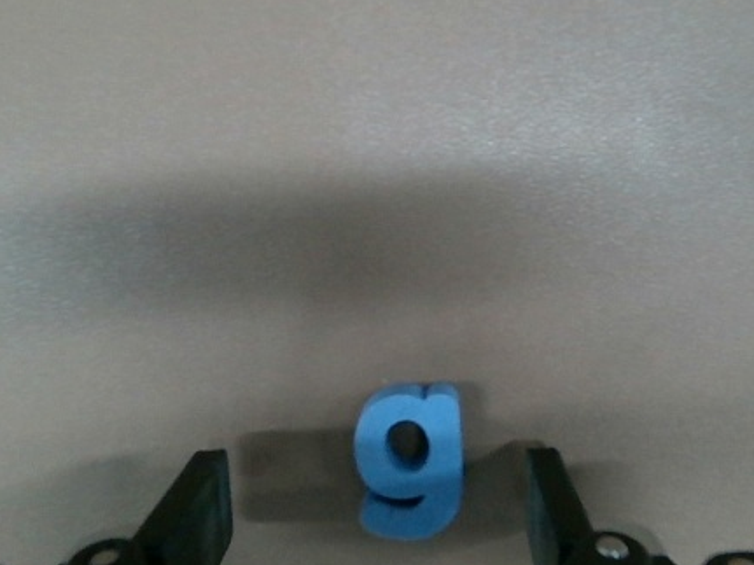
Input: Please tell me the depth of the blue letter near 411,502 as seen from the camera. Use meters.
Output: 0.152 meters
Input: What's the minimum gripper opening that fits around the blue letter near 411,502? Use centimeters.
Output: 2.3 centimeters
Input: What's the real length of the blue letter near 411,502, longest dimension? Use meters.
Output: 0.034 meters
